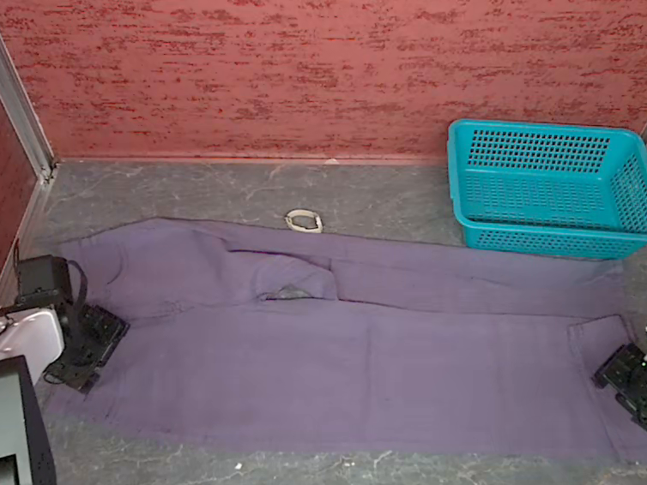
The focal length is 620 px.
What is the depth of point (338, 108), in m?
1.169
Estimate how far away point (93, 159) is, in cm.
126.0
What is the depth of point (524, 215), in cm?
115.5
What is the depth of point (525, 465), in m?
0.869
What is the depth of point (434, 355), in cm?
97.5
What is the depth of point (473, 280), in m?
1.059
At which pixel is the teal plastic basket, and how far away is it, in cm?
(573, 189), 120.2 cm
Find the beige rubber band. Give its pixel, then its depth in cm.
(304, 224), 114.7 cm
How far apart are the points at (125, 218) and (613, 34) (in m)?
0.915
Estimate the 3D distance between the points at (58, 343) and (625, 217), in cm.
96.0
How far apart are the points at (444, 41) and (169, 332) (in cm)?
66.3
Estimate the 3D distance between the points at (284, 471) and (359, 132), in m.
0.645
